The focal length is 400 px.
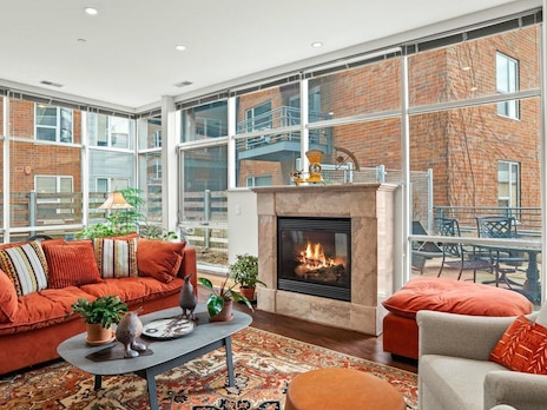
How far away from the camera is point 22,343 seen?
2.59m

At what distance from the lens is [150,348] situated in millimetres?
2153

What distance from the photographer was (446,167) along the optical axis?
400 cm

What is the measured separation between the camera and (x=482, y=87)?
383 cm

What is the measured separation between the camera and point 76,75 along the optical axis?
15.9 feet

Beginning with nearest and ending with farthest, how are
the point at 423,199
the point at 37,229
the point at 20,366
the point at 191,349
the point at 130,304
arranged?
the point at 191,349 → the point at 20,366 → the point at 130,304 → the point at 423,199 → the point at 37,229

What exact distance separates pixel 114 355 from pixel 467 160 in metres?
3.46

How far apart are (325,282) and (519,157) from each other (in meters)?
2.04

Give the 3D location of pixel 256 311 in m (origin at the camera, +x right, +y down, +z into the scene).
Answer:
(-0.19, 1.16, 4.35)

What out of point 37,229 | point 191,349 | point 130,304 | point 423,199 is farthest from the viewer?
point 37,229

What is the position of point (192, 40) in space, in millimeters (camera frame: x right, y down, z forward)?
(-820, -1659, 3976)

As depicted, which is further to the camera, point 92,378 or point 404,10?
point 404,10

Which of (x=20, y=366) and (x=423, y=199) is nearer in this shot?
(x=20, y=366)

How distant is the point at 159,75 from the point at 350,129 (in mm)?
2486

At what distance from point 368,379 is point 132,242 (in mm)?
2826

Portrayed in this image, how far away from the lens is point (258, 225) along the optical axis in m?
4.53

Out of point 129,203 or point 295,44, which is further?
point 129,203

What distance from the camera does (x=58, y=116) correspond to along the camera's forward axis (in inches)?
226

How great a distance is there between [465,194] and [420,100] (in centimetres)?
102

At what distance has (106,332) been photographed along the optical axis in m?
2.19

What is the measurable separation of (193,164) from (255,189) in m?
1.94

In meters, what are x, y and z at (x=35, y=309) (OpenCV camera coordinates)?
(-1.66, 0.73, 2.66)

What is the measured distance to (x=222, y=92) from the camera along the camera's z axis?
5.52 meters
